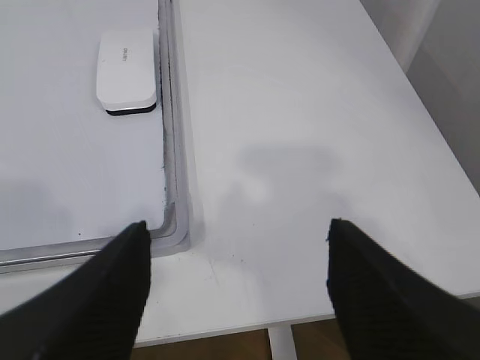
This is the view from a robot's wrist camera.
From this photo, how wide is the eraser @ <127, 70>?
6.4 cm
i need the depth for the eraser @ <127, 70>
40.2 cm
